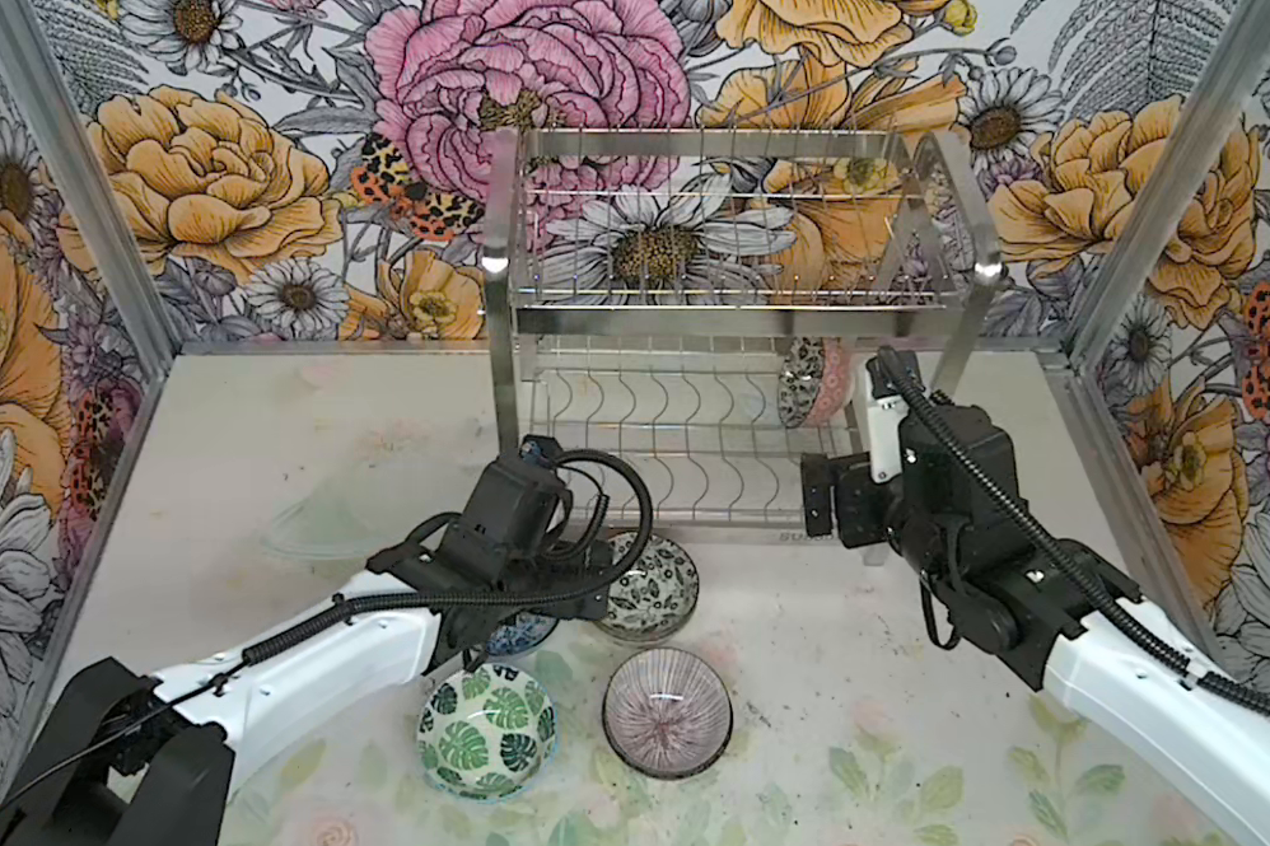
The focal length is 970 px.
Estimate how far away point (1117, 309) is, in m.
1.208
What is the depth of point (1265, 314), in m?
0.960
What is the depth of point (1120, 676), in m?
0.518
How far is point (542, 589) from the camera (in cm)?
78.6
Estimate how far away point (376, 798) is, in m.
0.867
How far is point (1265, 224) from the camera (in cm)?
96.0
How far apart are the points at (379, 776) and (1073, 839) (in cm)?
62.3
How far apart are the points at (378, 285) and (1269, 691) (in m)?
1.059
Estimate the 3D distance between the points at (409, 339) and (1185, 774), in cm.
98.4
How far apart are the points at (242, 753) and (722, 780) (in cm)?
52.6
